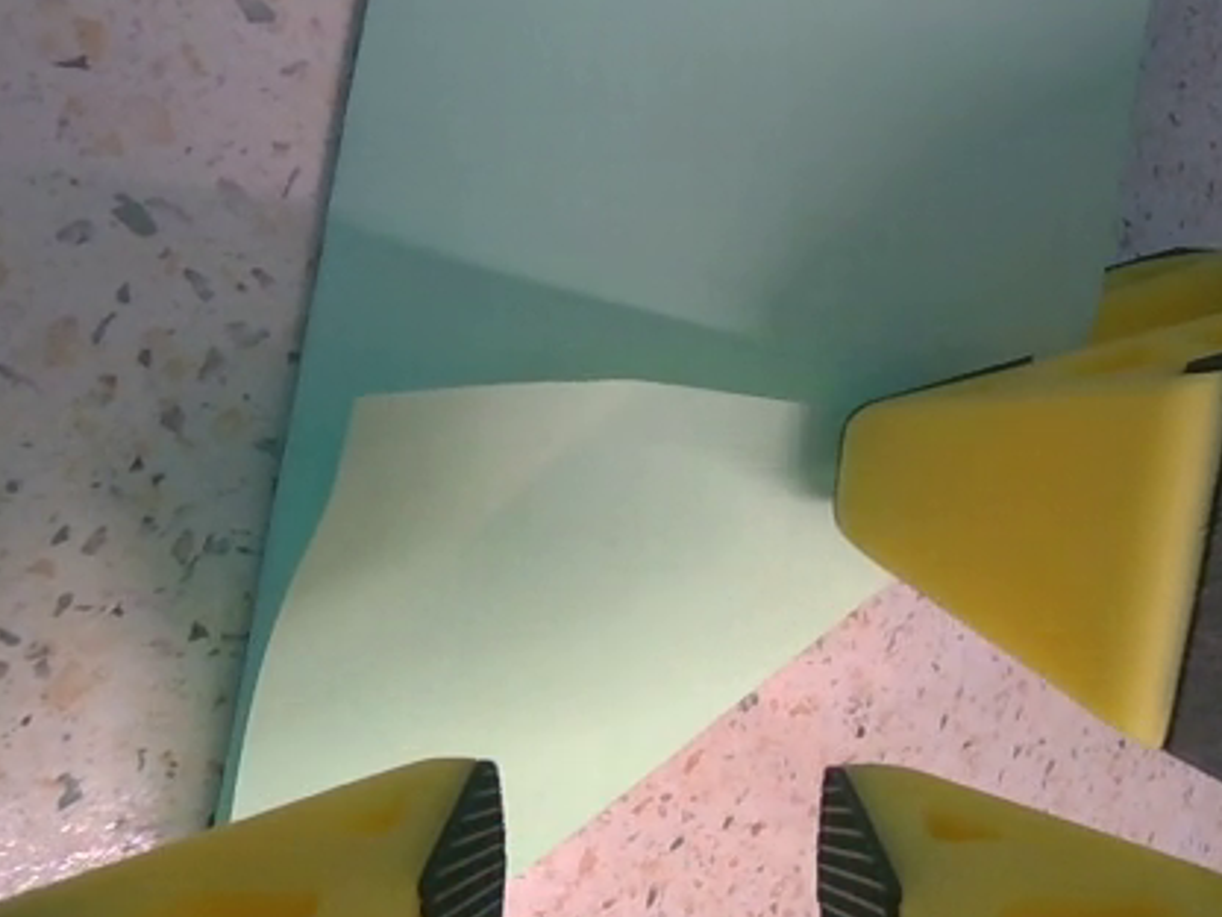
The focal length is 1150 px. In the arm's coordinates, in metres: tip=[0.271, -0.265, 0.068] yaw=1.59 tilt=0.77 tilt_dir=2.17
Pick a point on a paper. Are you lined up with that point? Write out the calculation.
Paper: at (550, 574)
Spot straight below the gripper: (365, 646)
Gap right in the picture ≈ 0.026 m
Gap up in the picture ≈ 0.005 m
Picture right, in the arm's axes = (cos(yaw), sin(yaw)) = (cos(1.59), sin(1.59)) = (-0.019, 1.000)
Picture up, in the arm's axes = (-sin(yaw), cos(yaw)) = (-1.000, -0.019)
Move = gap right × picture right + gap up × picture up = 0.026 × (-0.019, 1.000) + 0.005 × (-1.000, -0.019) = (-0.005, 0.026) m
Goal = tip + move = (0.271, -0.265) + (-0.005, 0.026) = (0.266, -0.239) m
Length of the move = √((-0.005)² + 0.026²) = 0.026 m
Lined up (within 0.02 m)? 0.026 ≥ 0.02, so no
